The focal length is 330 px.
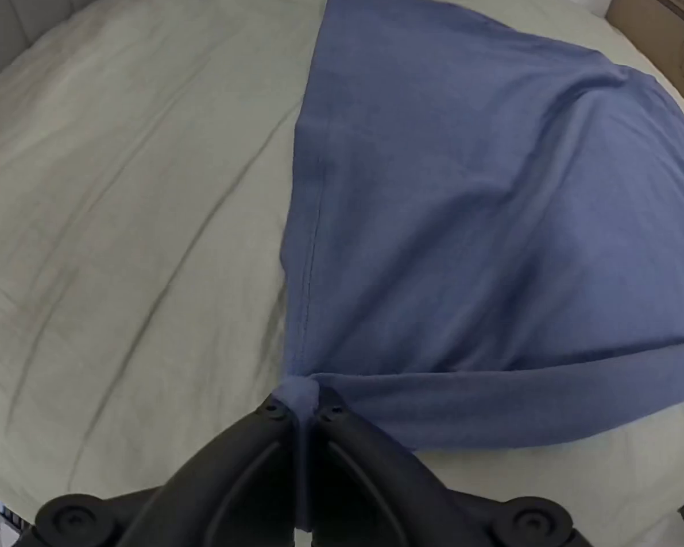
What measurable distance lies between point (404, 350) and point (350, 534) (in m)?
0.074

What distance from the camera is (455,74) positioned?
22.3cm

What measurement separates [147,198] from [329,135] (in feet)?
0.357

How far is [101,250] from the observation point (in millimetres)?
136

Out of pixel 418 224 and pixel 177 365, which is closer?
pixel 177 365

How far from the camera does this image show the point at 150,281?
132mm

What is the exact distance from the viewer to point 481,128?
19.4 cm

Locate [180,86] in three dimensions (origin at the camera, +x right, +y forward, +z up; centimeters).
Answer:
(-12.0, 19.9, 14.2)

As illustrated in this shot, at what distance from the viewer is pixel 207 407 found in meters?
0.113

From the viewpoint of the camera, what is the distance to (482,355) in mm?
135

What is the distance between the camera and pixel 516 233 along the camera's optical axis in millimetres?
158

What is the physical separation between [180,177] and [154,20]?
30.1cm

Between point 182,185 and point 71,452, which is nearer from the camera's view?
point 71,452

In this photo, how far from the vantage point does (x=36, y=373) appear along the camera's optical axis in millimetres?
104

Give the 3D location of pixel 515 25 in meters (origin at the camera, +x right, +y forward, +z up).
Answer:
(0.257, 0.330, 0.339)

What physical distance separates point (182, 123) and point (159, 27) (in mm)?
213

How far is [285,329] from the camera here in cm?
12.9

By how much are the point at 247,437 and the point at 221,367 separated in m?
0.049

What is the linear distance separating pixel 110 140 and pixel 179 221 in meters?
0.101

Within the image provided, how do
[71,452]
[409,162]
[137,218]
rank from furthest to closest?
[409,162] → [137,218] → [71,452]

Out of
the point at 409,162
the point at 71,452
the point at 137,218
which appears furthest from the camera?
the point at 409,162

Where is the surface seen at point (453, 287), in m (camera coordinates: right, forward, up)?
(0.051, 0.145, -0.007)

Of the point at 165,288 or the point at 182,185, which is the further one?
the point at 182,185
